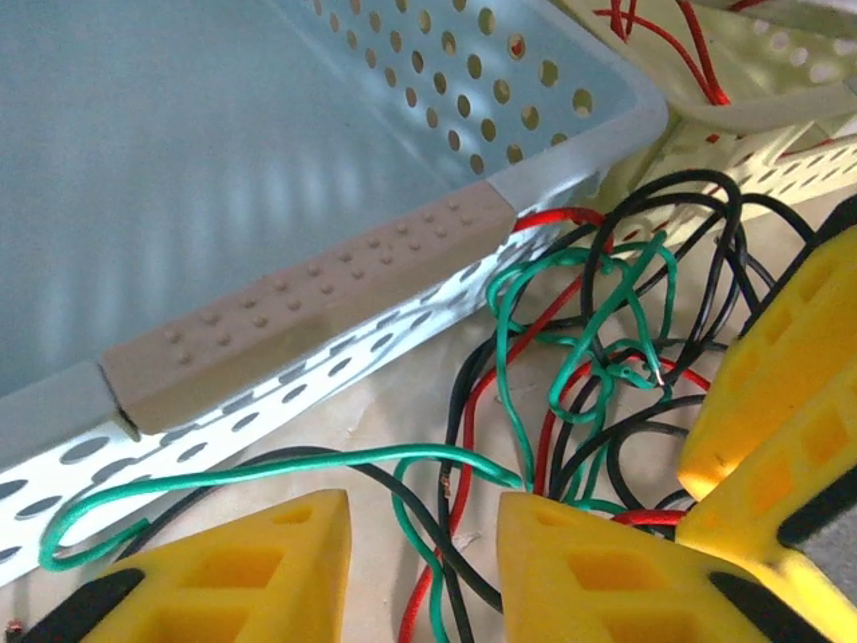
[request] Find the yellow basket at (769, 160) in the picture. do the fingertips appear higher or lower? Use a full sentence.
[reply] In the picture, the fingertips appear lower than the yellow basket at (769, 160).
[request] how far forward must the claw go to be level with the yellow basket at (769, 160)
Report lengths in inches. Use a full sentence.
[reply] Moving straight along its axis, the tool tip reaches the level of the yellow basket at (769, 160) after 4.6 inches.
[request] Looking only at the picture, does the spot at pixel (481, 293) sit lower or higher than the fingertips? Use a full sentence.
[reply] The spot at pixel (481, 293) is higher in the picture.
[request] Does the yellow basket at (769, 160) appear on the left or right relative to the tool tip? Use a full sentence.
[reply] To reach the yellow basket at (769, 160), the hand has to go right.
